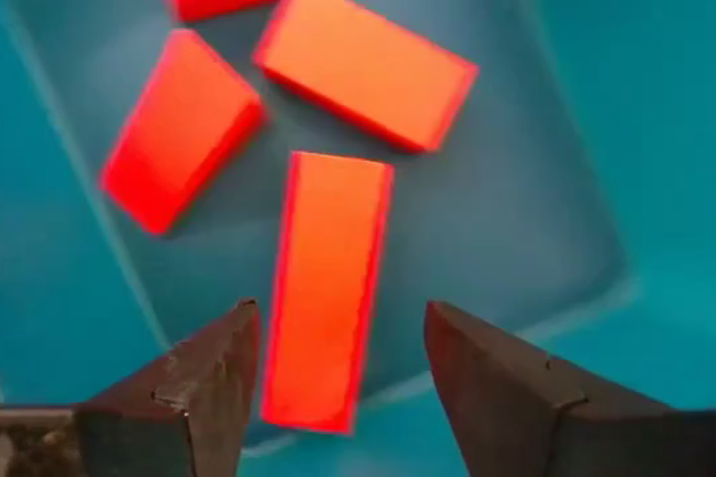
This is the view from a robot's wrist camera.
**When a scanner sweeps this picture from top to bottom, does it reach the small orange block @ (359, 64) later than the orange-red block @ (338, 190)?**
No.

**Trimming the picture strip by strip from its top, does the small orange block @ (359, 64) survive longer than the orange-red block @ (338, 190)?**
No.

